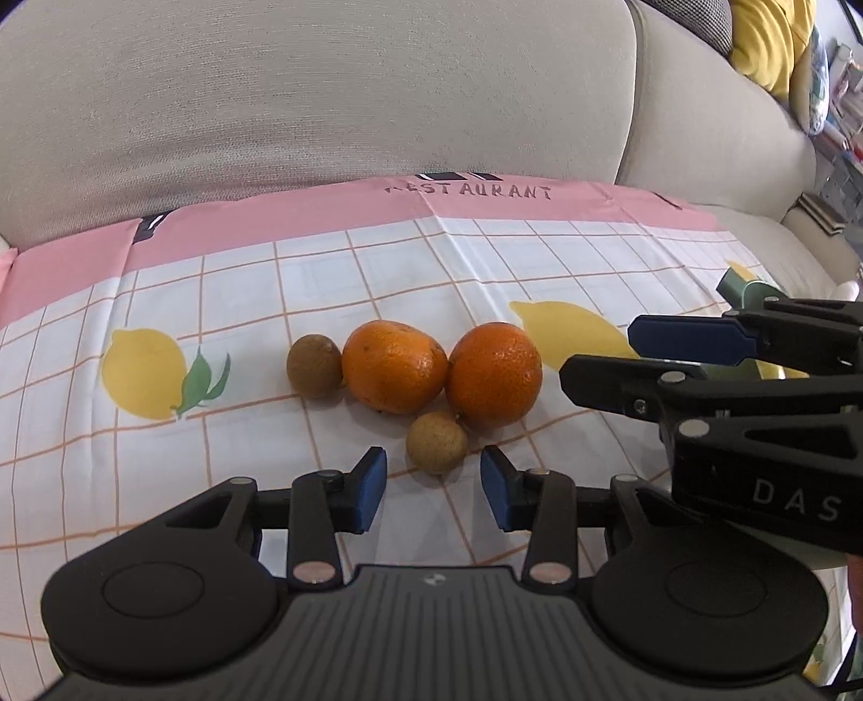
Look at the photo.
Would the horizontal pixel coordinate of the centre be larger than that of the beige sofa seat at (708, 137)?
no

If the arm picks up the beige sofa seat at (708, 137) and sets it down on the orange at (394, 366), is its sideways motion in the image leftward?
yes

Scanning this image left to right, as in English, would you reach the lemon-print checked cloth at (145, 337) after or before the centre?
before

